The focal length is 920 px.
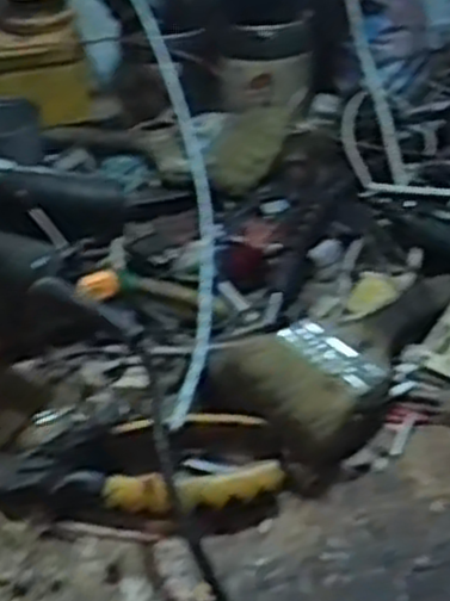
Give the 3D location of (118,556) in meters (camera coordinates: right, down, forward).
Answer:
(-0.048, 0.113, 0.421)

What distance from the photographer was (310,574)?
0.411 m

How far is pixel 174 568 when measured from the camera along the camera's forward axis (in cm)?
41.2

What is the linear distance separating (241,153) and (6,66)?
214 mm

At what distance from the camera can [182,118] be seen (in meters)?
0.689

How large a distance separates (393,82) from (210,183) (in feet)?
0.693

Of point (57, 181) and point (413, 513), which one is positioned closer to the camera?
point (413, 513)

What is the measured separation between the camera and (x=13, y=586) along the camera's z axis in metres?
0.403

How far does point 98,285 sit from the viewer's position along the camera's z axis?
54.5cm

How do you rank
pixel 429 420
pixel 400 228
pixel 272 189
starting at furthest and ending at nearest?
pixel 272 189
pixel 400 228
pixel 429 420

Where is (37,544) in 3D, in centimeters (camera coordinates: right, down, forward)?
(-8.5, 11.0, 42.2)

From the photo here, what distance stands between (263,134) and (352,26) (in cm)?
12.1

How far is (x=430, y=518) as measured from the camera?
1.430 feet

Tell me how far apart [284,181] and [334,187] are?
0.045 meters

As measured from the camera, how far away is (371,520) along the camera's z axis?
434 millimetres

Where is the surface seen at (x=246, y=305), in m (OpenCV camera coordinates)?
(0.013, 0.003, 0.570)

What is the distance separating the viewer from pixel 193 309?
0.546 m

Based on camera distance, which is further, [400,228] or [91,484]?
[400,228]

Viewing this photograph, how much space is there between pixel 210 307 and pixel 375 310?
94mm

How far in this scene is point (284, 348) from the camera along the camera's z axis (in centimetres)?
48.3

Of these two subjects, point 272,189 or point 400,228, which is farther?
point 272,189

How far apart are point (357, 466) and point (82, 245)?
24.6 centimetres

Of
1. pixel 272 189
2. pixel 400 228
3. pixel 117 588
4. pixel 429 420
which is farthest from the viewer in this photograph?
pixel 272 189
